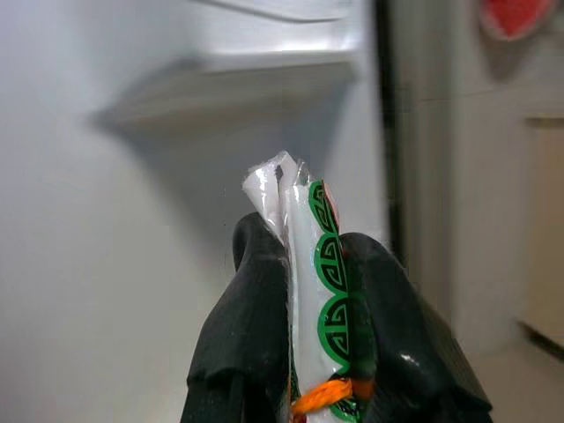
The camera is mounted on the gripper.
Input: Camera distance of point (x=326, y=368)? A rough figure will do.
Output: 7 cm
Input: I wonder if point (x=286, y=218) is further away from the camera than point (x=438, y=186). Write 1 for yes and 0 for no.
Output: 0
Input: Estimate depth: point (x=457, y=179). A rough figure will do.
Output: 92 cm
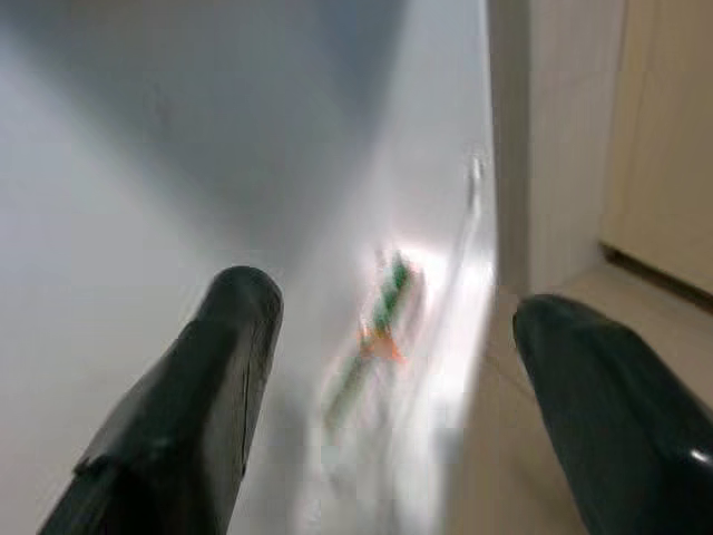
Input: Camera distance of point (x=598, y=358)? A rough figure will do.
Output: 7 cm
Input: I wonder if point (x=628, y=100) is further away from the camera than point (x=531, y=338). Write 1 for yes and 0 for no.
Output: 1
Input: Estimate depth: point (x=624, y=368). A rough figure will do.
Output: 6 cm
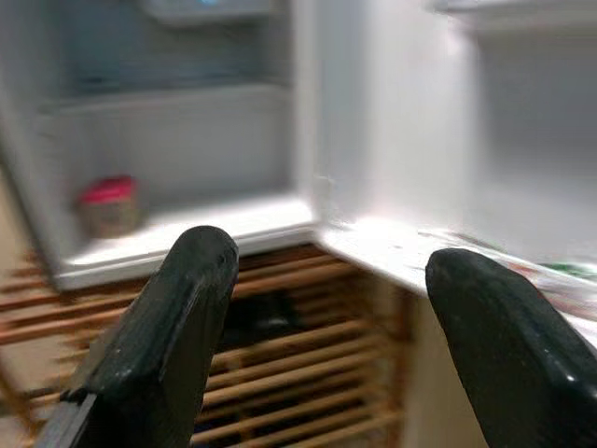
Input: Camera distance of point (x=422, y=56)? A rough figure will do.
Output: 35 cm
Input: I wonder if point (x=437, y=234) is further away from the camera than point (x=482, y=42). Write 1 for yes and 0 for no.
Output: 1
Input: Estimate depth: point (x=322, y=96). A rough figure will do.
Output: 37 cm
